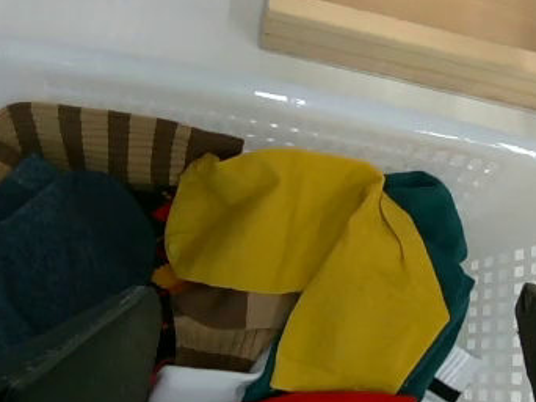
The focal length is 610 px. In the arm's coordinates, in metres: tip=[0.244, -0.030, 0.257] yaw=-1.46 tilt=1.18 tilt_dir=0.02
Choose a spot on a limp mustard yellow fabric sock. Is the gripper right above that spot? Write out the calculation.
Limp mustard yellow fabric sock: at (279, 220)
Going straight down, the gripper lands at: (257, 361)
Error right in the picture ≈ 0.007 m
Error up in the picture ≈ 0.072 m
Picture right, in the arm's axes = (cos(yaw), sin(yaw)) = (cos(-1.46), sin(-1.46)) = (0.111, -0.994)
Picture up, in the arm's axes = (-sin(yaw), cos(yaw)) = (0.994, 0.111)
Move = error right × picture right + error up × picture up = 0.007 × (0.111, -0.994) + 0.072 × (0.994, 0.111) = (0.072, 0.001) m
Goal = tip + move = (0.244, -0.030) + (0.072, 0.001) = (0.316, -0.029) m
Distance to move = √(0.072² + 0.001²) = 0.072 m
Lined up (within 0.02 m)? 0.072 ≥ 0.02, so no
